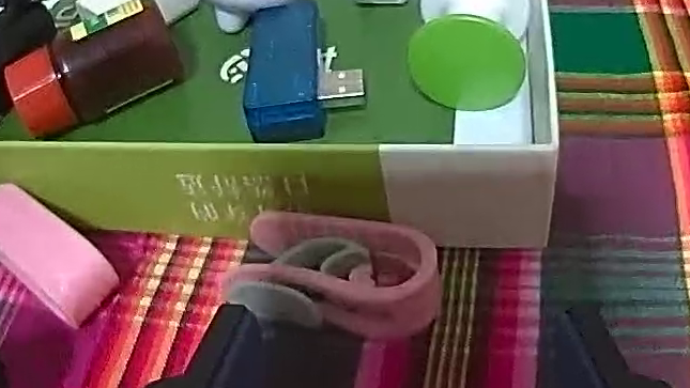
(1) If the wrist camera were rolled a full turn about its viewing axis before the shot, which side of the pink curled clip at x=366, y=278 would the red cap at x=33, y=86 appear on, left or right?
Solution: left
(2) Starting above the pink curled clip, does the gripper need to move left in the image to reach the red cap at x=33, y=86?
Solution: yes
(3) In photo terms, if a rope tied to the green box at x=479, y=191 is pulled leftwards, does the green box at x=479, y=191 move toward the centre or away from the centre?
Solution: toward the centre
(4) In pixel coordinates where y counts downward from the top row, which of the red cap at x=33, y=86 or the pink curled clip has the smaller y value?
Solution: the red cap
